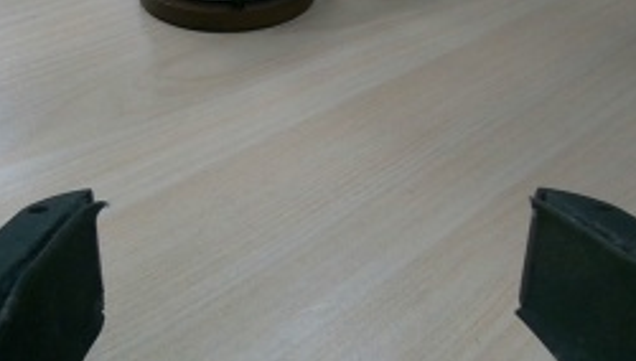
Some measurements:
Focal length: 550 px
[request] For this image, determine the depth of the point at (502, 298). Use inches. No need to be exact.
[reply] 7
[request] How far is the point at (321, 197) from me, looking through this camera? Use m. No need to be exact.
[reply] 0.21
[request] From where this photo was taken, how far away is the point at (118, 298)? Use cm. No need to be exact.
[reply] 17
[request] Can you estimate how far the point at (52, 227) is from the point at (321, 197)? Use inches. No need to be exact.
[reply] 5
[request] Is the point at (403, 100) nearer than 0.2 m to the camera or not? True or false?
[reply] False.
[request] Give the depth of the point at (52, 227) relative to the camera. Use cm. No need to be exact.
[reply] 8
